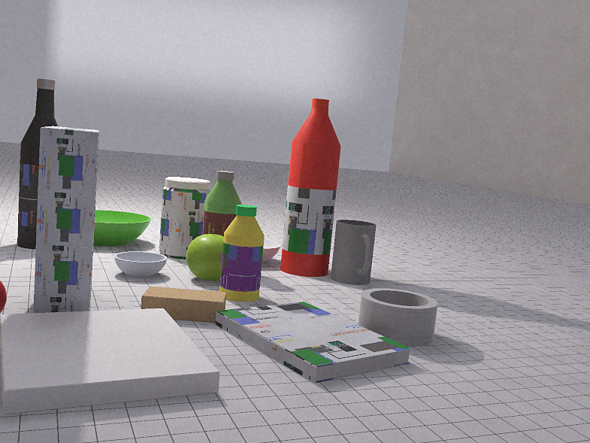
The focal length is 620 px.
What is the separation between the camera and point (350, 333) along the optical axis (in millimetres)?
735

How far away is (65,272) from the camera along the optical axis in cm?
71.9

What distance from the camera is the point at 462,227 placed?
205.8 centimetres

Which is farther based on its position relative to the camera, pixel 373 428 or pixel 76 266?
pixel 76 266

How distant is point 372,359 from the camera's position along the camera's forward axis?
667 mm

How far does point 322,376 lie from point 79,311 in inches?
11.47

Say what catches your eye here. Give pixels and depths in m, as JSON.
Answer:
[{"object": "bottle", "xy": [311, 195], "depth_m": 1.080}, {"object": "mug", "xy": [353, 252], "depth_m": 1.062}, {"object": "box", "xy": [98, 359], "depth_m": 0.574}, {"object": "book", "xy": [313, 340], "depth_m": 0.697}]

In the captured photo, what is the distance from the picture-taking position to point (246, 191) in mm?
2627

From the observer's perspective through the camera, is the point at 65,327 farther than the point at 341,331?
No

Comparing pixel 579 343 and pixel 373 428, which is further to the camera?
pixel 579 343

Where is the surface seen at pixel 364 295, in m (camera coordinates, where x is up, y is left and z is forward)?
(-0.095, -0.089, 0.797)

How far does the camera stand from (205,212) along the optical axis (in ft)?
3.497

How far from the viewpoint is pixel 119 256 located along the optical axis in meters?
1.006

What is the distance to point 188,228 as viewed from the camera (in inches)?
44.75

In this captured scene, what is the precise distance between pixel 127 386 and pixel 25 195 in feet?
2.250

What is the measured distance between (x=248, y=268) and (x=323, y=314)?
144 millimetres

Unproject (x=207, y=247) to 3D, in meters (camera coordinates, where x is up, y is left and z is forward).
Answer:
(-0.040, 0.136, 0.972)

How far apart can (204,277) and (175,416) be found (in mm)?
472
